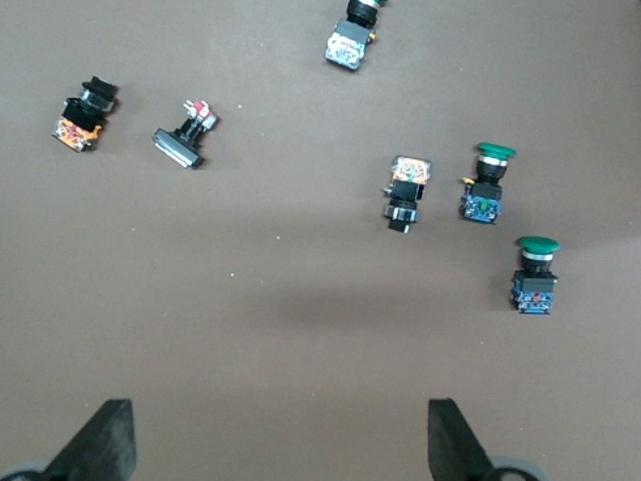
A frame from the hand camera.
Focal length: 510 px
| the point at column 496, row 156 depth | 19.8 inches. |
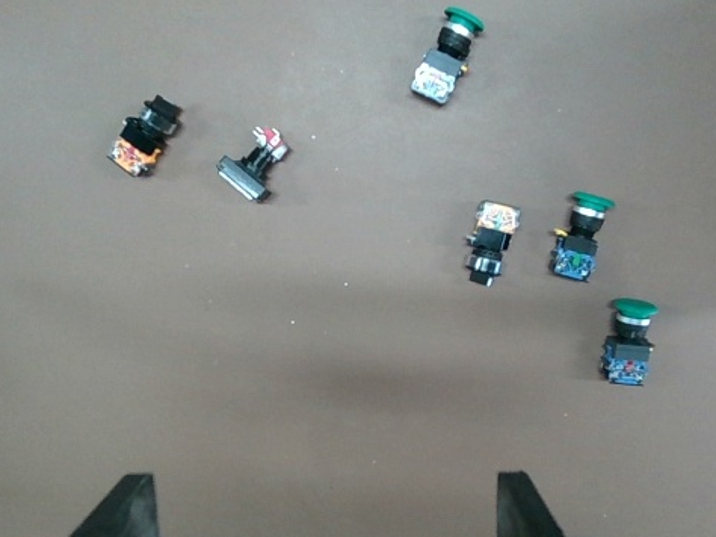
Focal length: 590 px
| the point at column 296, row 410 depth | 23.9 inches. |
